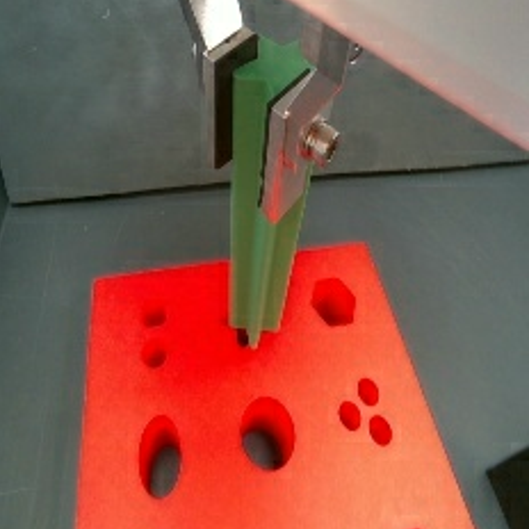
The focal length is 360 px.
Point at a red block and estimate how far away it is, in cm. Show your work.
Position in the image: (338, 391)
Edge pixels: (87, 388), (420, 388)
Size in pixels = 420 - 87 = 333 px
True size ≈ 23.1 cm
Depth = focal length × true size / size in pixels = 360 × 23.1 / 333 = 25.0 cm
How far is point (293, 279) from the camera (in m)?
0.29
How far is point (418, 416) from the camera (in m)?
0.24
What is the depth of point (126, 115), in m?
0.38
